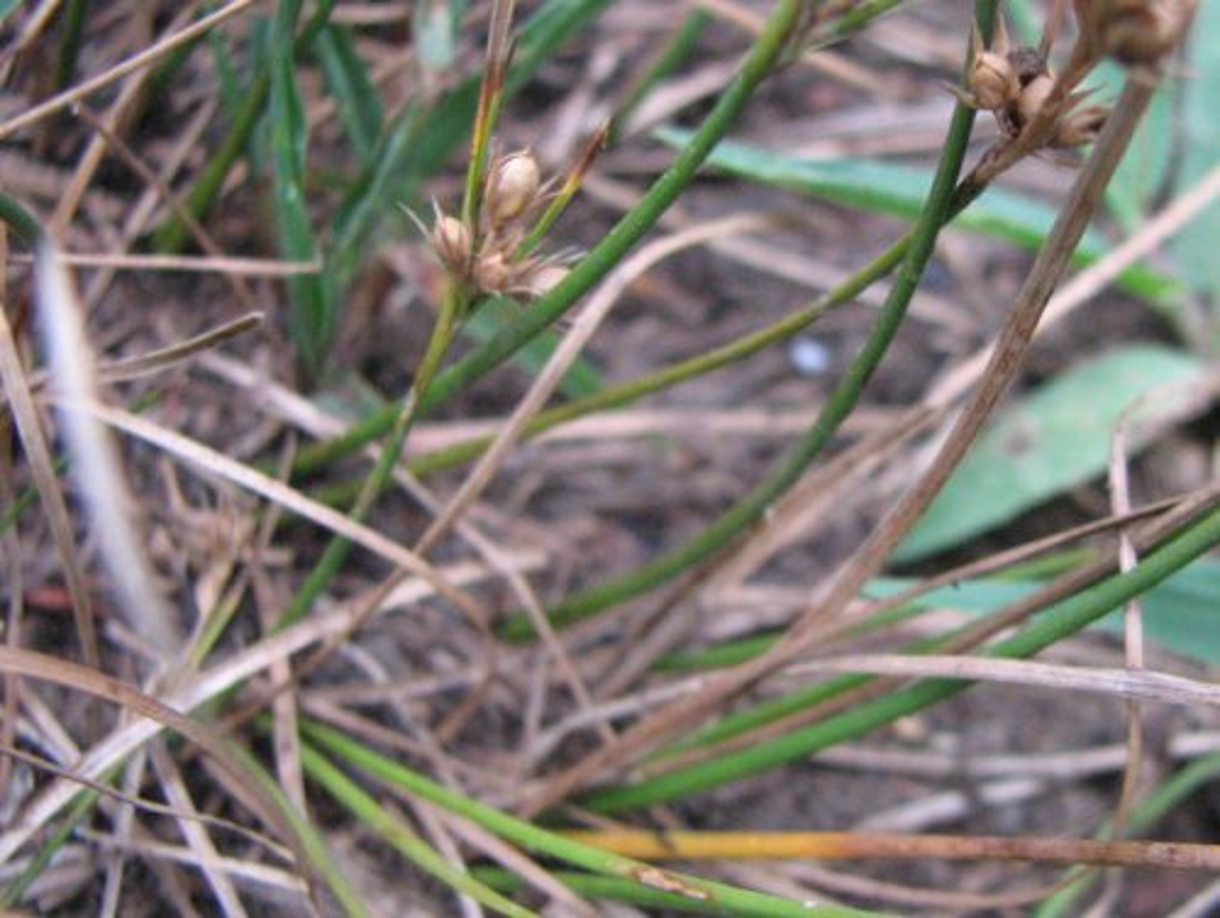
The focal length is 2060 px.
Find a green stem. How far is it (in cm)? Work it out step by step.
Pixel: (813, 435)
Opposite edges: (530, 636), (984, 1)
Apparent size = sqrt((984 - 530)**2 + (636 - 1)**2) = 781 px
Physical size ~ 4.5 cm
Depth = focal length * physical size / apparent size = 2060 * 4.5 / 781 = 11.9 cm
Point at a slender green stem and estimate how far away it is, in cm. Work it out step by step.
Pixel: (625, 389)
Opposite edges: (294, 472), (982, 189)
Apparent size = sqrt((982 - 294)**2 + (472 - 189)**2) = 744 px
Physical size ~ 4.4 cm
Depth = focal length * physical size / apparent size = 2060 * 4.4 / 744 = 12.2 cm
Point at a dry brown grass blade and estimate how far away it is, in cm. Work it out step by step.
Pixel: (921, 487)
Opposite edges: (540, 809), (1155, 84)
Apparent size = sqrt((1155 - 540)**2 + (809 - 84)**2) = 951 px
Physical size ~ 4.8 cm
Depth = focal length * physical size / apparent size = 2060 * 4.8 / 951 = 10.4 cm
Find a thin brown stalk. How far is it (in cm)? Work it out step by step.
Pixel: (101, 460)
Opposite edges: (42, 250), (159, 650)
Apparent size = sqrt((159 - 42)**2 + (650 - 250)**2) = 417 px
Physical size ~ 2.2 cm
Depth = focal length * physical size / apparent size = 2060 * 2.2 / 417 = 10.9 cm
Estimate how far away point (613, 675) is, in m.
0.14
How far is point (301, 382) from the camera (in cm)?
13.8
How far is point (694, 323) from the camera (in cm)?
15.9
